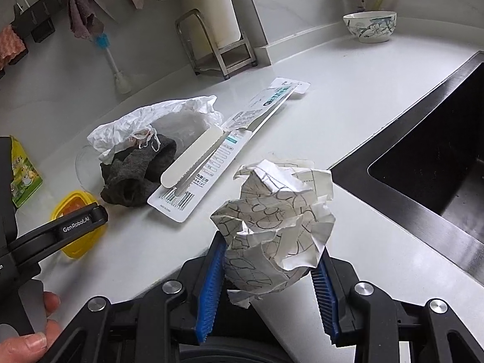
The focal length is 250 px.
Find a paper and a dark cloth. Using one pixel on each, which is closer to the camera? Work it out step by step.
Paper: at (276, 231), depth ≈ 9.5 cm
Dark cloth: at (134, 173), depth ≈ 19.8 cm
Compare the depths: 9.5 < 19.8
Answer: paper
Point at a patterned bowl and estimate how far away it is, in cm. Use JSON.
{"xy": [372, 27], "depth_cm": 39.2}
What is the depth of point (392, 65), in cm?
31.9
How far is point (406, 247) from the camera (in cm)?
12.3
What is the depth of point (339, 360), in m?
0.092
